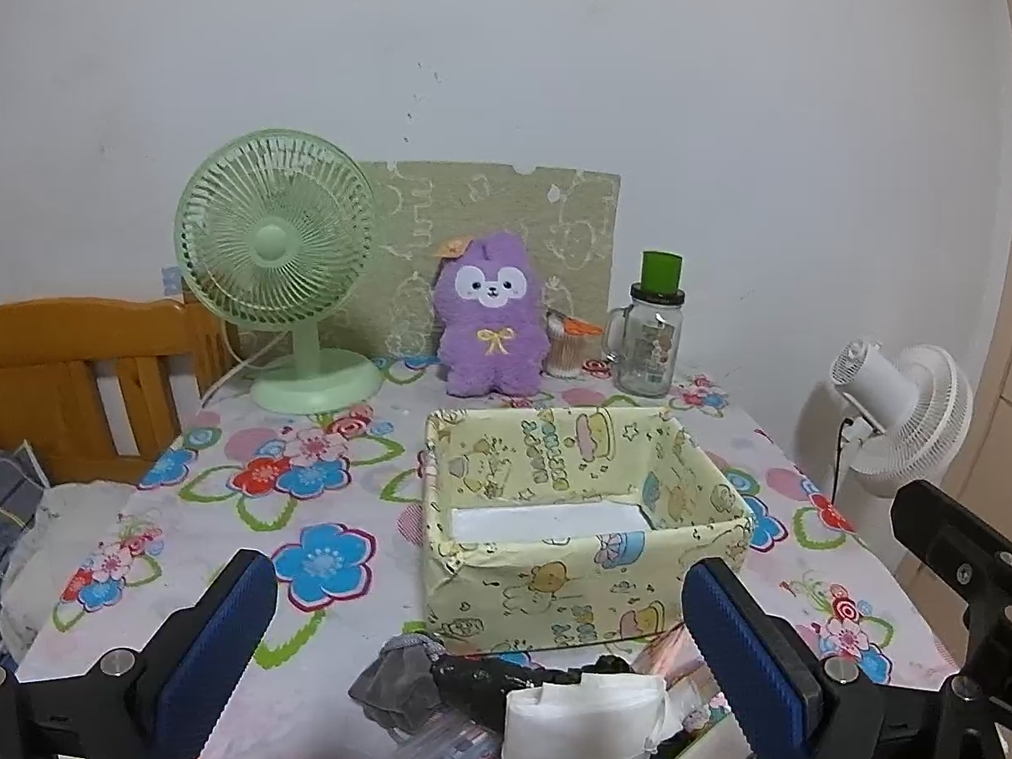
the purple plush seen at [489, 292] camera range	63 centimetres
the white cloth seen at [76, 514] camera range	50 centimetres
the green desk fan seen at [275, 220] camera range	44 centimetres
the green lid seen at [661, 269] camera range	59 centimetres
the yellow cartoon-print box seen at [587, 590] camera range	27 centimetres
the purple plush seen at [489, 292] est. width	13 centimetres
